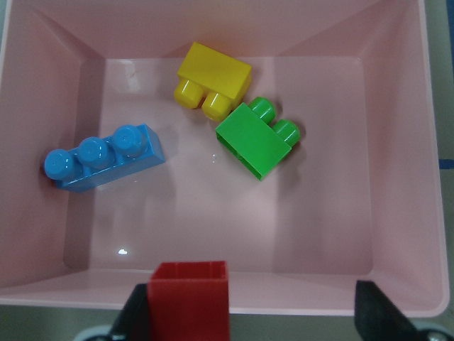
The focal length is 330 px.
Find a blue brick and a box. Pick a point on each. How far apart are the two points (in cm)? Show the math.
Blue brick: at (128, 152), depth ≈ 28.2 cm
Box: at (349, 211), depth ≈ 32.0 cm
Gap in the image plane ≈ 21.0 cm
Depth gap = 32.0 − 28.2 = 3.8 cm
Total distance = √(gap in the image plane² + depth gap²) = √(21.0² + 3.8²) = 21.3 cm
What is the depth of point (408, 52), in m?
0.256
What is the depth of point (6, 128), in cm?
25.7
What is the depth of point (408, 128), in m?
0.256
